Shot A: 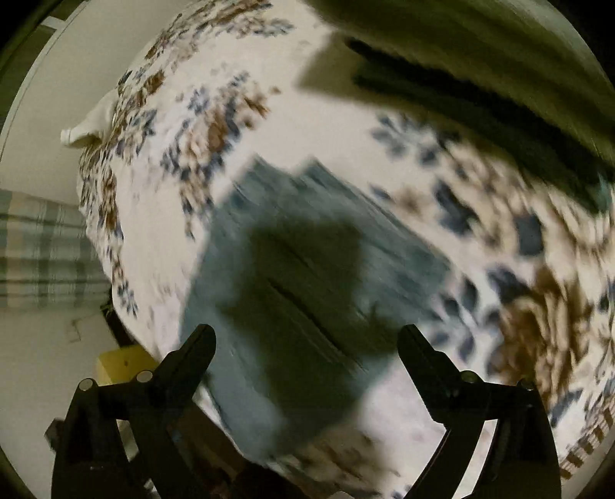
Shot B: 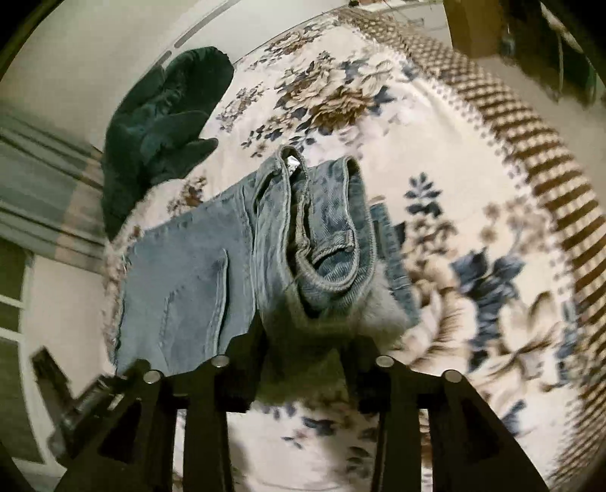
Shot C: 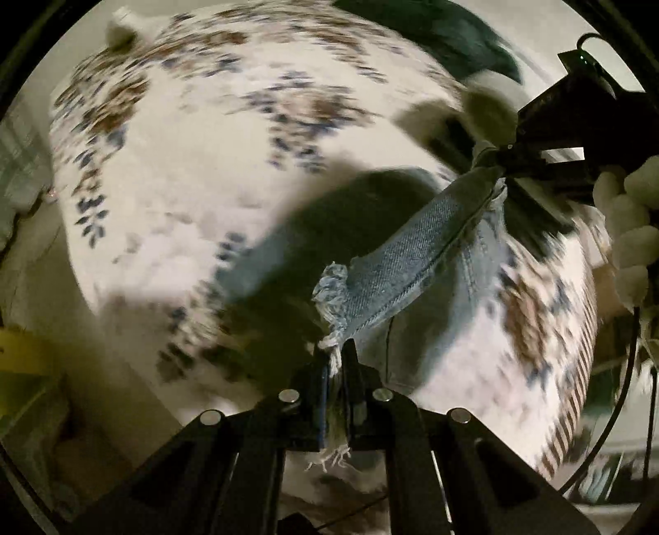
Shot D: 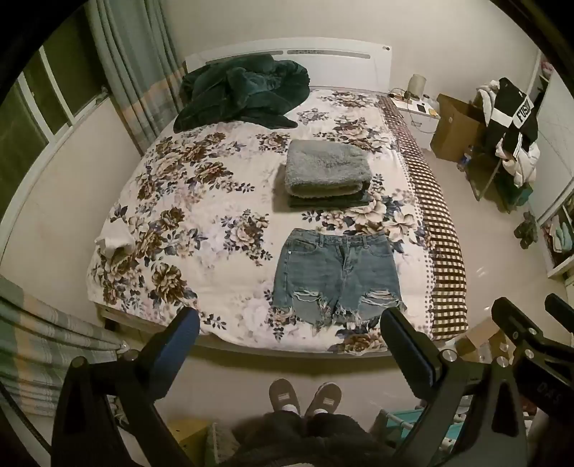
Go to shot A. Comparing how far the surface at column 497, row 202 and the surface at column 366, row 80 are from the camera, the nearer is the surface at column 497, row 202.
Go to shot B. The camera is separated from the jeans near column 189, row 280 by 22.3 centimetres.
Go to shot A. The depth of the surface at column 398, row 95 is 17.5 centimetres.
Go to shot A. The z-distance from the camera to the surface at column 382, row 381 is 18.9 centimetres.
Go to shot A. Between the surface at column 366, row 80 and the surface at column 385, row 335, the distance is 24.7 centimetres.
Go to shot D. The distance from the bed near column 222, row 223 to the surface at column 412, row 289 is 79.3 centimetres.
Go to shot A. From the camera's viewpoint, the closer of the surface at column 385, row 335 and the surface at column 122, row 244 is the surface at column 385, row 335.
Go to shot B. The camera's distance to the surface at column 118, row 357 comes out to 20.8 centimetres.
